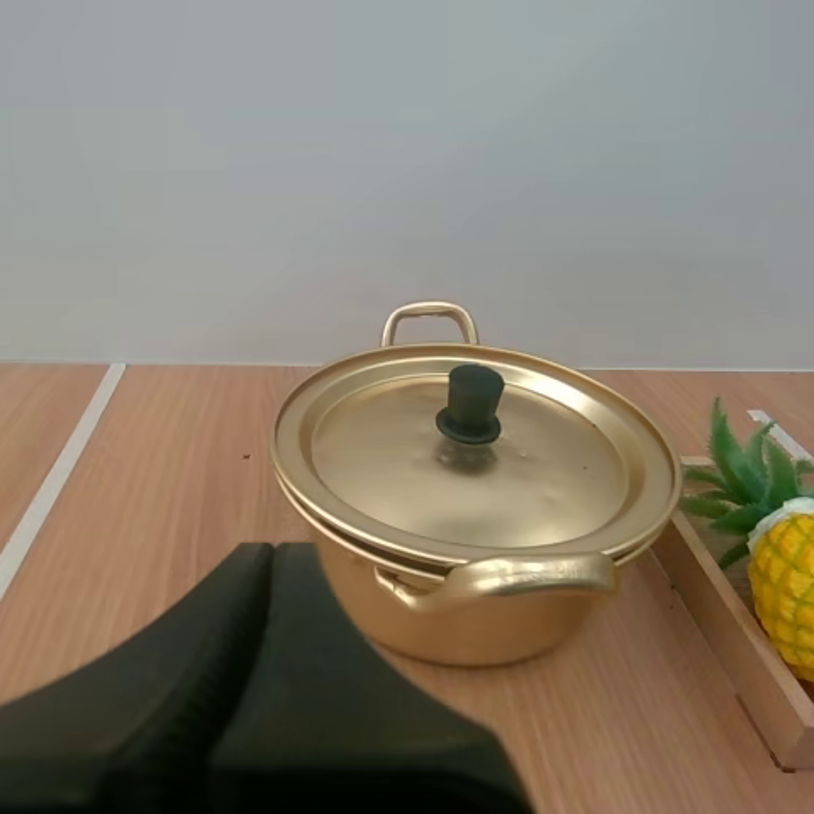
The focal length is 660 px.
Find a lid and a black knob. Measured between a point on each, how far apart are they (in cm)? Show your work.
Lid: pixel (443, 462), depth ≈ 26.2 cm
Black knob: pixel (468, 423), depth ≈ 27.2 cm
Difference in the image plane ≈ 1.9 cm
Depth difference = 27.2 - 26.2 = 1.0 cm
Distance = sqrt(difference in the image plane^2 + depth difference^2) = sqrt(1.9^2 + 1.0^2) = 2.1 cm
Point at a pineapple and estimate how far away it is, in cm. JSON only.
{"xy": [813, 568], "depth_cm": 23.7}
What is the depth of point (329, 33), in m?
0.37
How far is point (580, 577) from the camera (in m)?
0.19
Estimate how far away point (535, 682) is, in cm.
26.3
